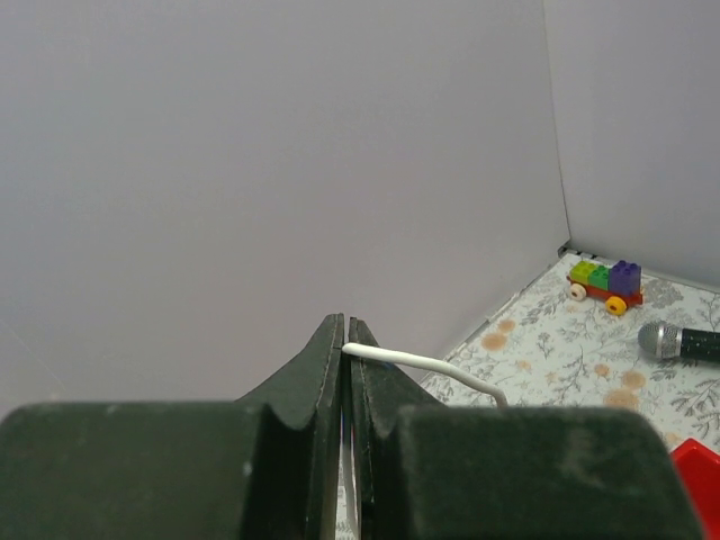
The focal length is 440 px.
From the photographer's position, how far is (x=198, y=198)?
458 mm

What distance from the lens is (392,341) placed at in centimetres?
66.8

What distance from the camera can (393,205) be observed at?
599mm

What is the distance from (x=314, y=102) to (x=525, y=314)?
1.621 feet

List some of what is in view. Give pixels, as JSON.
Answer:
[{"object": "white cable", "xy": [428, 365]}]

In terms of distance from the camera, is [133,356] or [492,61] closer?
[133,356]

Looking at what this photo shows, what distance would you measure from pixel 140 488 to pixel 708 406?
67.8 cm

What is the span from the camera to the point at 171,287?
46.7 cm

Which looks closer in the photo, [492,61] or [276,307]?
[276,307]

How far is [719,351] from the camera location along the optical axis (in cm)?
53.9

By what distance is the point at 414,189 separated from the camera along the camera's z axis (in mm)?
611

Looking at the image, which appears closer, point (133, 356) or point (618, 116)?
point (133, 356)

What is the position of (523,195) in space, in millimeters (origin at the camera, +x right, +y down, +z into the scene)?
(292, -133, 744)

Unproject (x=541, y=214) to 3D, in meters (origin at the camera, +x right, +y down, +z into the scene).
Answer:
(0.341, -0.107, 0.787)

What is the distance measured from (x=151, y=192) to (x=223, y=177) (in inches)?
2.90

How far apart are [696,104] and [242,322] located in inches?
25.23

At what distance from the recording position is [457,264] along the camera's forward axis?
0.702m

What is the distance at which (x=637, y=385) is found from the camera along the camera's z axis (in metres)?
0.575
